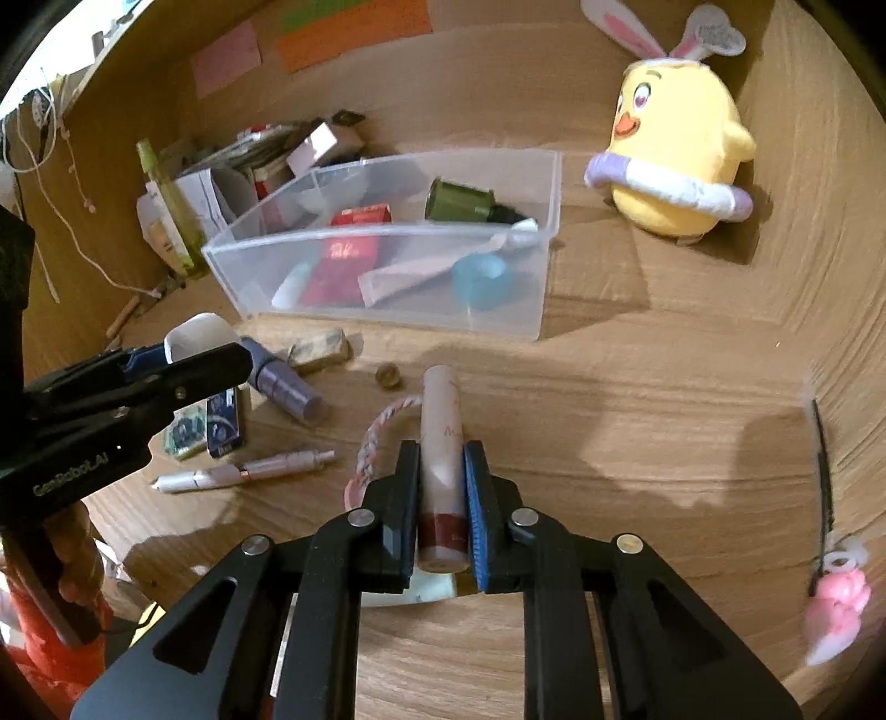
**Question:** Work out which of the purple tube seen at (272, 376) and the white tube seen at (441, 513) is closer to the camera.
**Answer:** The white tube sits closer.

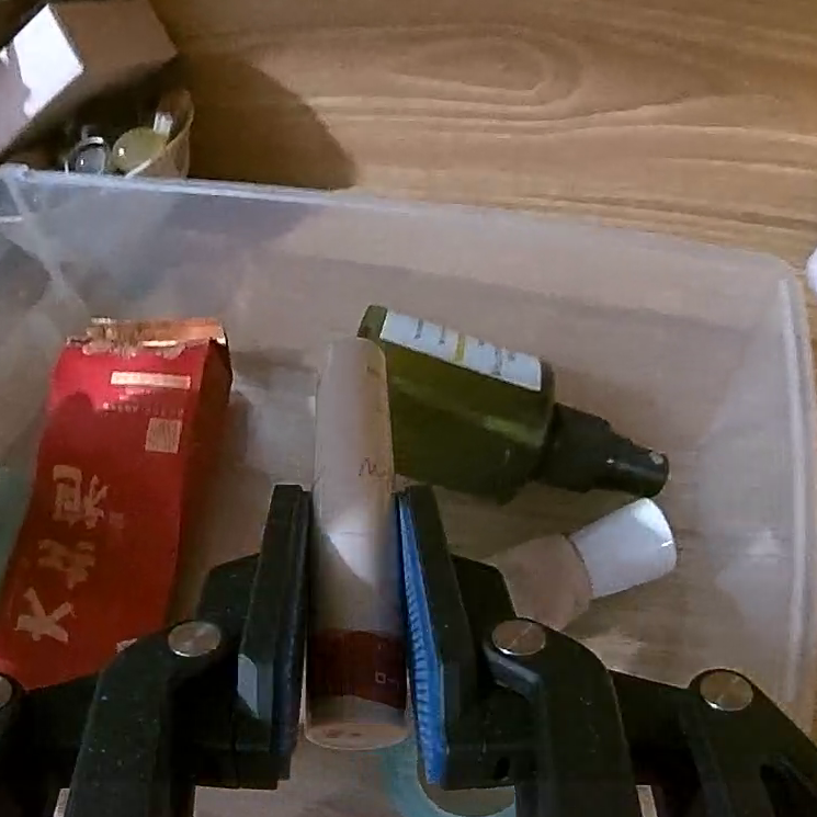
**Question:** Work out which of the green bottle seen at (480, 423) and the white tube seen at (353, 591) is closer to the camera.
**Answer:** The white tube sits closer.

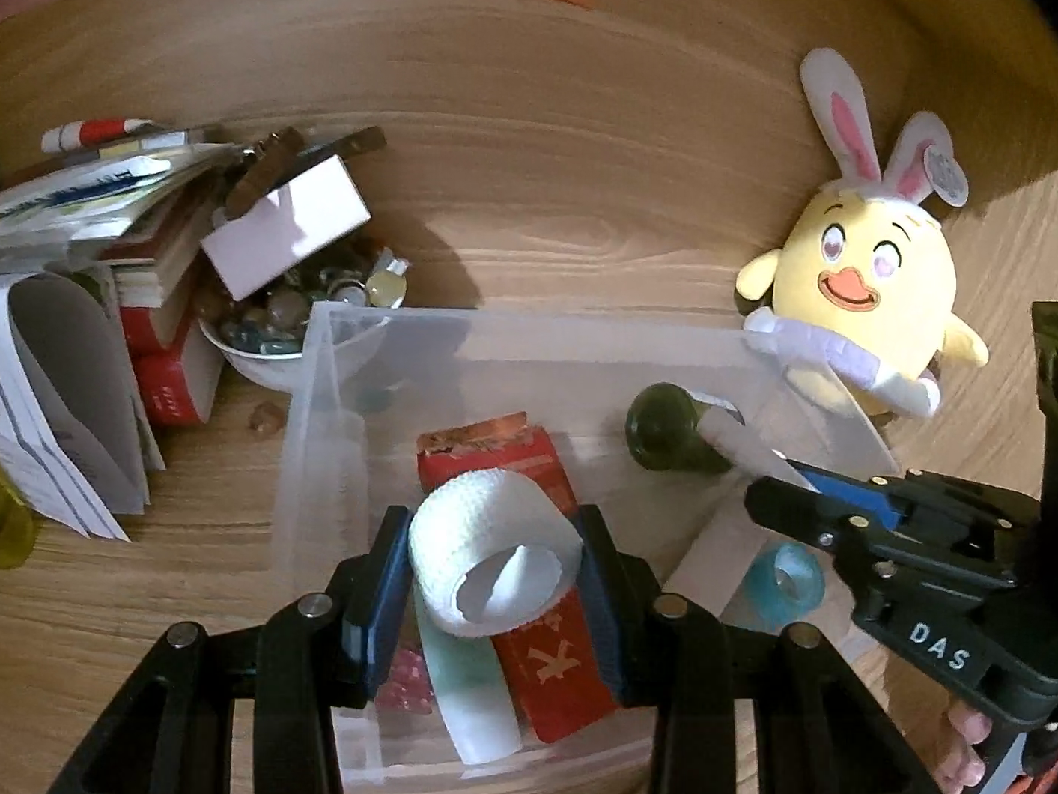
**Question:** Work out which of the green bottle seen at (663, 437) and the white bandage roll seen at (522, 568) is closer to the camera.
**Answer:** The white bandage roll sits closer.

